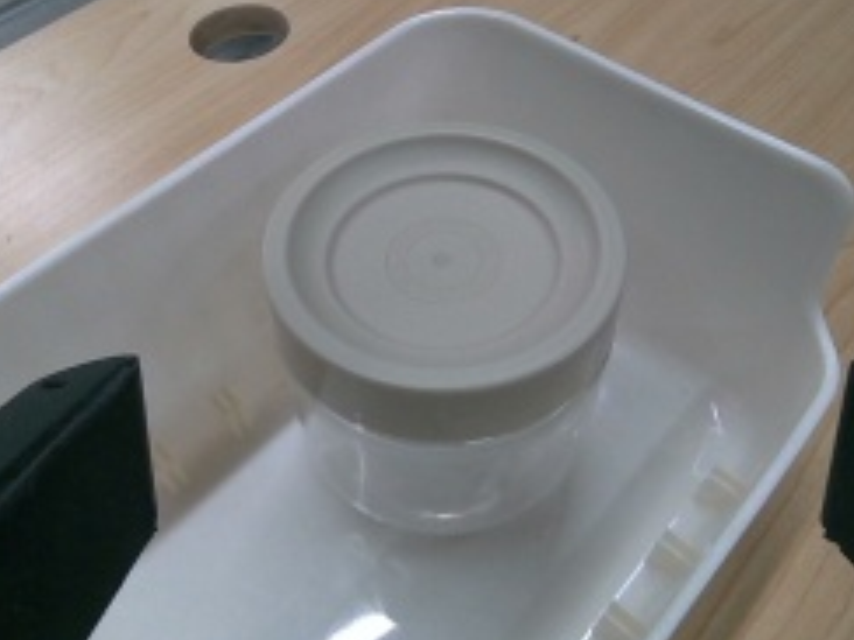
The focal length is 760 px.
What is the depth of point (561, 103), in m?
0.212
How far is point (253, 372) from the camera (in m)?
0.231
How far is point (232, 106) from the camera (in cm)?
34.3
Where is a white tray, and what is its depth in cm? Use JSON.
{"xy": [313, 634], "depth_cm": 20.3}
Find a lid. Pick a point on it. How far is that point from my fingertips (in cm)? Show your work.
Where the fingertips would meet: at (488, 393), depth ≈ 11.4 cm
Lid: at (446, 239), depth ≈ 17.2 cm
Ahead = object depth - fingertip depth = 17.2 - 11.4 = 5.8 cm
Right of the fingertips ≈ -0.5 cm
Down from the fingertips ≈ -3.1 cm
Straight-line distance = sqrt(ahead^2 + right^2 + down^2) = sqrt(5.8^2 + (-0.5)^2 + (-3.1)^2) = 6.6 cm
